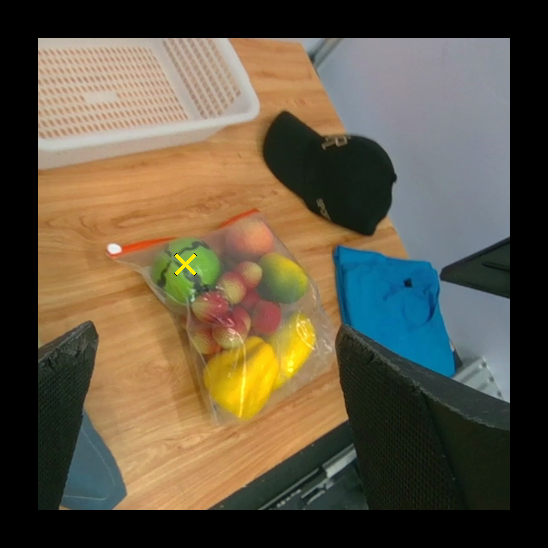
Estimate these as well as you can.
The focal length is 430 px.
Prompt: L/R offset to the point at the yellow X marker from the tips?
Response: 39 mm left.

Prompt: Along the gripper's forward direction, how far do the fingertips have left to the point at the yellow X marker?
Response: About 234 mm.

